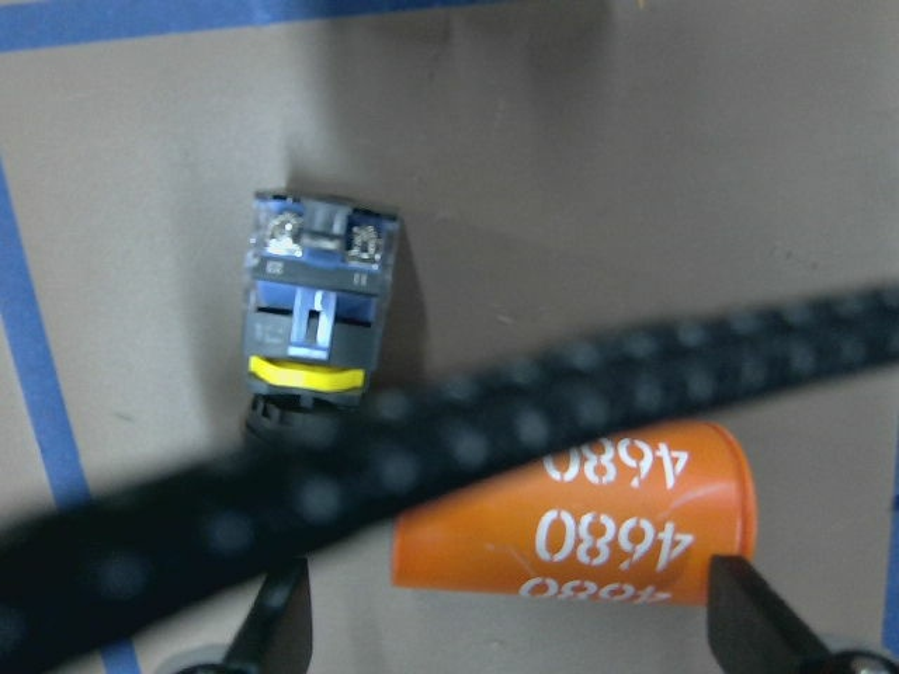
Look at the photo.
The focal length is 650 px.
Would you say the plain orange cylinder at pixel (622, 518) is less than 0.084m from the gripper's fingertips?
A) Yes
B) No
A
